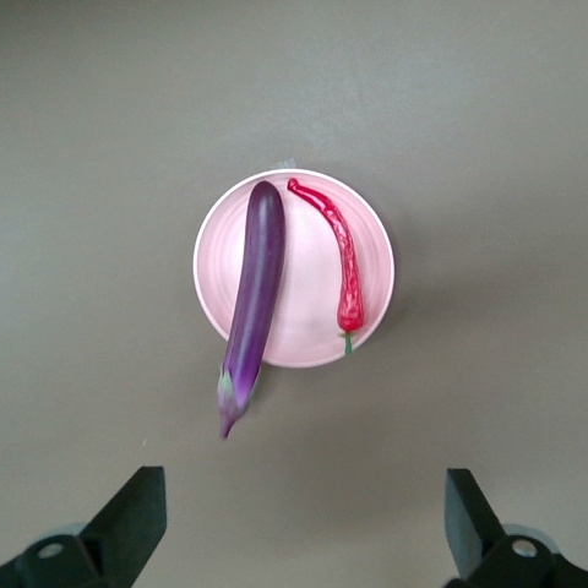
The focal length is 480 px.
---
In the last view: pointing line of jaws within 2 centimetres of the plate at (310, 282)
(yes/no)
No.
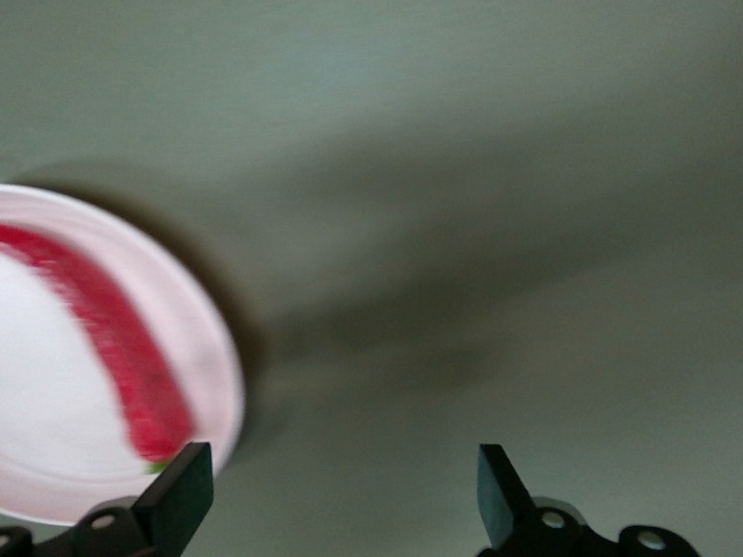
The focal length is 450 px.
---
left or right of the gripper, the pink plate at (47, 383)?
left
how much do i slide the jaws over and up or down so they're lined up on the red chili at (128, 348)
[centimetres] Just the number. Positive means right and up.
[-11.4, 2.4]
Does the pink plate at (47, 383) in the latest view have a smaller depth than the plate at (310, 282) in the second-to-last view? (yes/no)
Yes.
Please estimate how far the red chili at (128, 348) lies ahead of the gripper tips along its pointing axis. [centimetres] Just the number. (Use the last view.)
6.2
